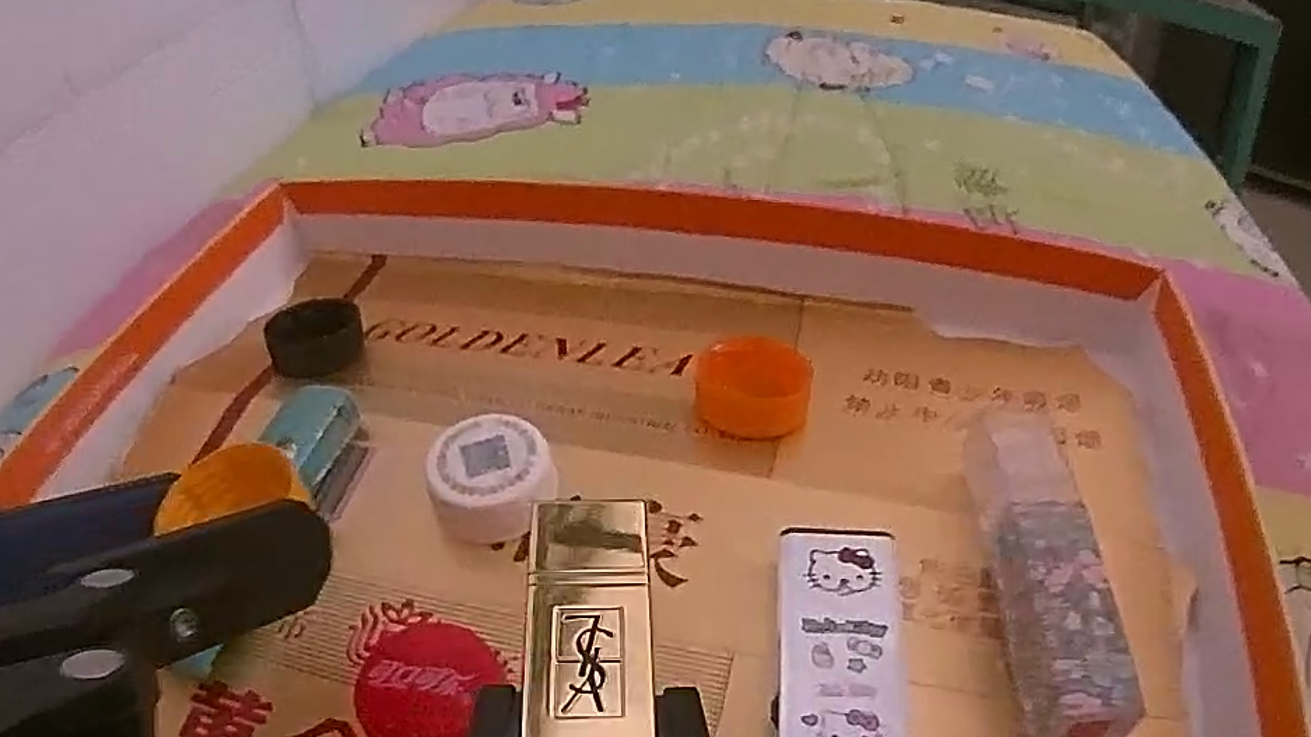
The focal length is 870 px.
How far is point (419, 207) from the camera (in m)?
0.28
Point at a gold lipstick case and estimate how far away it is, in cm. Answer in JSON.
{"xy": [592, 692], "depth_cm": 11.3}
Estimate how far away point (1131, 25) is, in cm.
149.1
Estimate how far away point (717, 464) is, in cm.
20.9
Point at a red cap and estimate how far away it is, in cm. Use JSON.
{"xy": [420, 681], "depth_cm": 15.8}
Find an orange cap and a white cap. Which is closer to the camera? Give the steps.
Orange cap: at (756, 388), depth ≈ 21.9 cm
White cap: at (490, 478), depth ≈ 19.1 cm
Depths: 19.1 < 21.9
Closer to the camera: white cap
